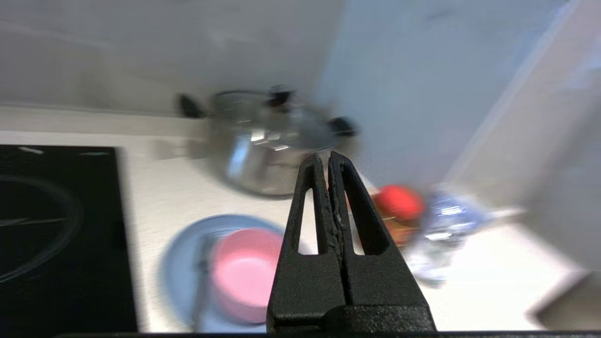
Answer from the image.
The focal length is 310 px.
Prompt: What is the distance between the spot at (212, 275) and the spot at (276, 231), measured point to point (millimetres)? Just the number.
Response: 140

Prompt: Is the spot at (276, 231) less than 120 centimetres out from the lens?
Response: yes

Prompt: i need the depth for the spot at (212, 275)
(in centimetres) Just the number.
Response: 37.5

